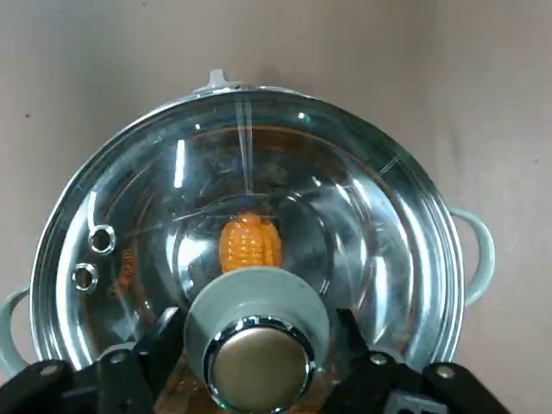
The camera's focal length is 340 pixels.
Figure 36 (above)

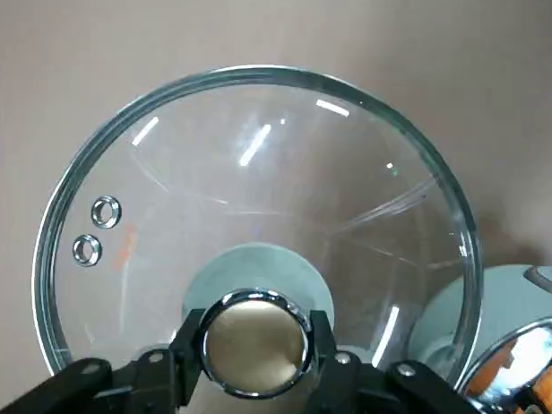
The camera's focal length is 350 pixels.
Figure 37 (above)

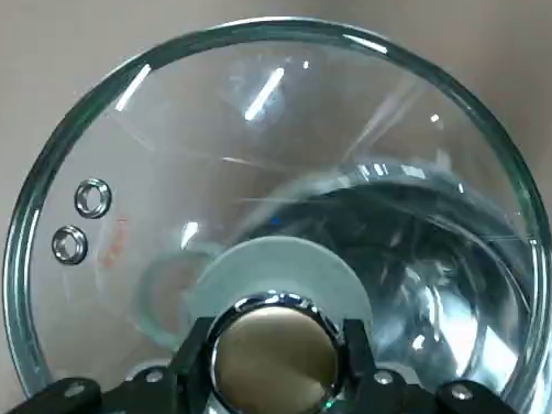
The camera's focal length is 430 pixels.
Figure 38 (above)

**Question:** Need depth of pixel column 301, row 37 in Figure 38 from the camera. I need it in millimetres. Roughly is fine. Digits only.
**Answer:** 172

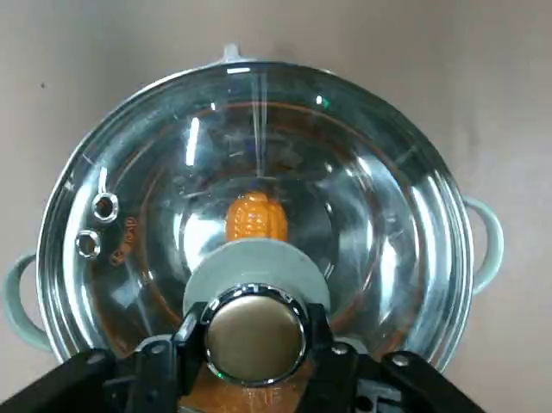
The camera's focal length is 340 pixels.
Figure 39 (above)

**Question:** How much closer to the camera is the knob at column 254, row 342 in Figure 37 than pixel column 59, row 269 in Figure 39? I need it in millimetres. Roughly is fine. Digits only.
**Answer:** 61

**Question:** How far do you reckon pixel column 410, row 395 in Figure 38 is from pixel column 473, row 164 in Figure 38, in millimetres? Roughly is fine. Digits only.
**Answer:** 137

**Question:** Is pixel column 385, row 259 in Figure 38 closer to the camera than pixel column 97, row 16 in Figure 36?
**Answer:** yes

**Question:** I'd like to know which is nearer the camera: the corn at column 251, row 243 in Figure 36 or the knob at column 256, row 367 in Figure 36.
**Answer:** knob

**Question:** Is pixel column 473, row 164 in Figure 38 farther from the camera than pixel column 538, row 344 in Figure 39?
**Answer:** no

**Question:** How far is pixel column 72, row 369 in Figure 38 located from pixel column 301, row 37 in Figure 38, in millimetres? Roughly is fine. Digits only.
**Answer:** 195

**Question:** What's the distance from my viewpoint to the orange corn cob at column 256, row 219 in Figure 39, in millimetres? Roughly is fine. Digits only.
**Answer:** 221

